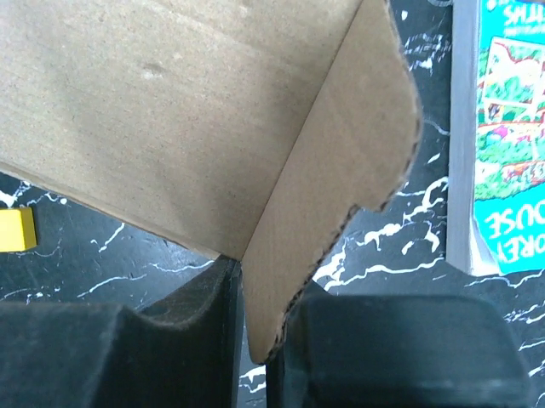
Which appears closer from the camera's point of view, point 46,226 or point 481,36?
point 481,36

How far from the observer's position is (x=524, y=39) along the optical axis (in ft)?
0.69

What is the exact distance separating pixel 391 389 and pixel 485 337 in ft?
0.04

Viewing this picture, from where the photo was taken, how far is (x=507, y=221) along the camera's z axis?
0.738 feet

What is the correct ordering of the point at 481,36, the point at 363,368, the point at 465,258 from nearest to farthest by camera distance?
the point at 363,368, the point at 481,36, the point at 465,258

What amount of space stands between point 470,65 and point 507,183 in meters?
0.08

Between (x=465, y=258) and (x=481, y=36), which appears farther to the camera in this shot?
(x=465, y=258)

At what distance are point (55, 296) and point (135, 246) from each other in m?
0.07

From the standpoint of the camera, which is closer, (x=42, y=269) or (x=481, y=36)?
(x=481, y=36)

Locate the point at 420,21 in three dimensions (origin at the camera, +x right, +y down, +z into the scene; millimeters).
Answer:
(103, -130, 232)

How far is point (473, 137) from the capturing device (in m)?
0.22

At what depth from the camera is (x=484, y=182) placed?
0.22m

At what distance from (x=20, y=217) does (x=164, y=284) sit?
0.11m

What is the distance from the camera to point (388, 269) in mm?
255

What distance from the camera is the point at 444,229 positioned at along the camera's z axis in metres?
0.25

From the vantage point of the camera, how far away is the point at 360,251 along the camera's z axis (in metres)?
0.25

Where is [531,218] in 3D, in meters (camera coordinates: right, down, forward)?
(0.177, 0.007, 0.227)

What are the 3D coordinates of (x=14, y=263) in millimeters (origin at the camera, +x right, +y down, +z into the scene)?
(-188, 41, 240)

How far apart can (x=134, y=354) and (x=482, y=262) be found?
24.5cm

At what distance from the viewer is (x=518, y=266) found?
0.23 m

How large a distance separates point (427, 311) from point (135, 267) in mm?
240

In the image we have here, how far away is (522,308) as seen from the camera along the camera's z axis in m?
0.27

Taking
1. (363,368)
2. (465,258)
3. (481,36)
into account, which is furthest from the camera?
(465,258)
